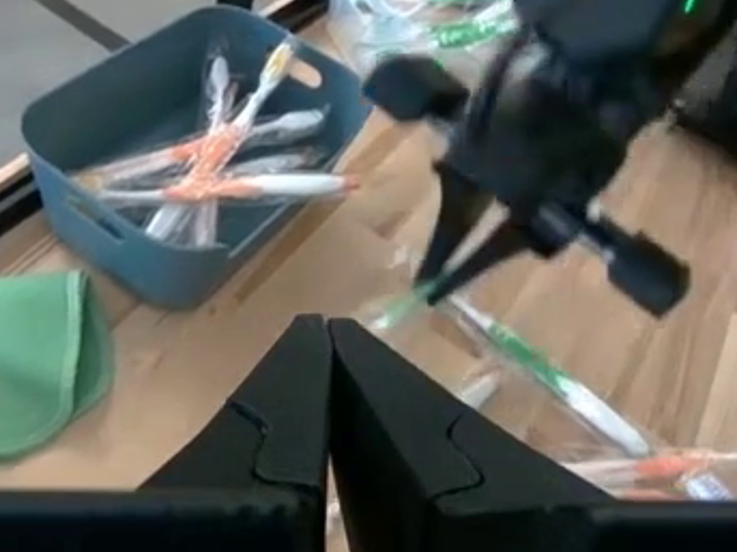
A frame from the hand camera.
Q1. When you look at this picture and think about how far things are from the camera, which would you say is nearer, pixel column 129, row 316 or pixel column 338, row 213?
A. pixel column 338, row 213
B. pixel column 129, row 316
A1. B

Q2. Is pixel column 677, row 471 at a shallower depth than pixel column 720, row 230?
A. No
B. Yes
A2. B

Q3. Let me know the depth of pixel column 671, row 469.
A. 9.7 cm
B. 42.9 cm
C. 15.9 cm
D. 26.1 cm
A3. B

Q4. Estimate depth: pixel column 484, row 209.
A. 6.0 cm
B. 11.0 cm
C. 37.2 cm
D. 20.2 cm
A4. C

Q5. Report the depth value at pixel column 78, row 230.
A. 4.1 cm
B. 17.9 cm
C. 37.5 cm
D. 8.5 cm
A5. C

Q6. how far between pixel column 78, row 230 and pixel column 484, row 209
A. 22.3 cm
B. 34.2 cm
A6. A

